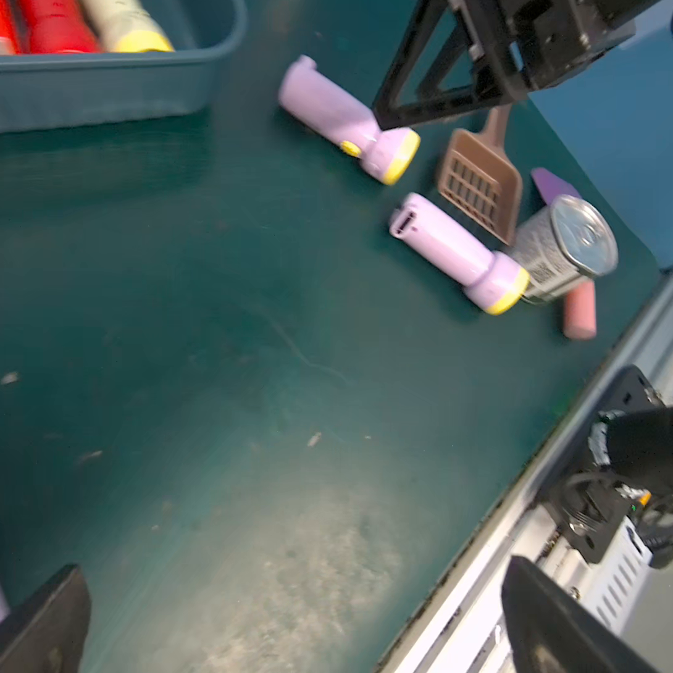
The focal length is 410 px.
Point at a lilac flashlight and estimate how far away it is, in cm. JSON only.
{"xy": [491, 275], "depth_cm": 33.9}
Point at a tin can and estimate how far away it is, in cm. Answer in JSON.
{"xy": [565, 244], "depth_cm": 33.9}
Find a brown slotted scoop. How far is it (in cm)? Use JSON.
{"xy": [479, 180], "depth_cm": 40.1}
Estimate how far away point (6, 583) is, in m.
0.20
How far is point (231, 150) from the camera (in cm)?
32.2
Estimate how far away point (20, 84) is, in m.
0.23
